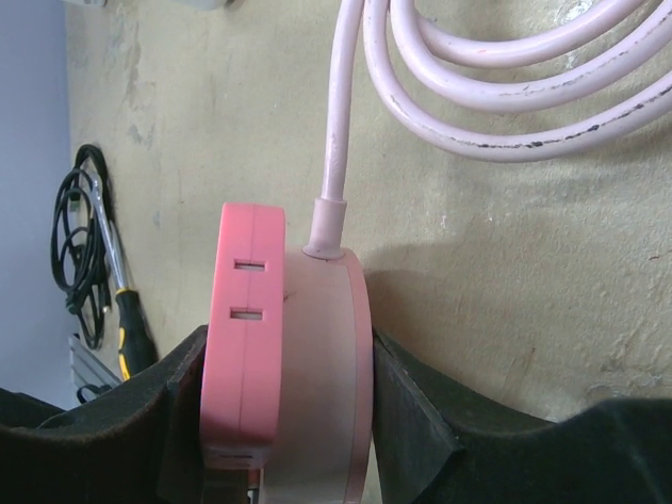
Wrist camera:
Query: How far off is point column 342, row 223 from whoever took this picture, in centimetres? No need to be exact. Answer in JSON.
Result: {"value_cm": 14}
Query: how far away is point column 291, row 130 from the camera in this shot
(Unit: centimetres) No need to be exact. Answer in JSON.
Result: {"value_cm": 24}
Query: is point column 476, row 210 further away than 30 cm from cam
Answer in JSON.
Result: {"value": false}
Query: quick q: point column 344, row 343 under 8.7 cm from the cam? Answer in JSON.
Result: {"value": false}
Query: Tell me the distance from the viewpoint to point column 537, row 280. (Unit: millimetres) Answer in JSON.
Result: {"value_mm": 147}
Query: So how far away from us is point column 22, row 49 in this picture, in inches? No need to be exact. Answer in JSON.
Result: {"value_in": 24}
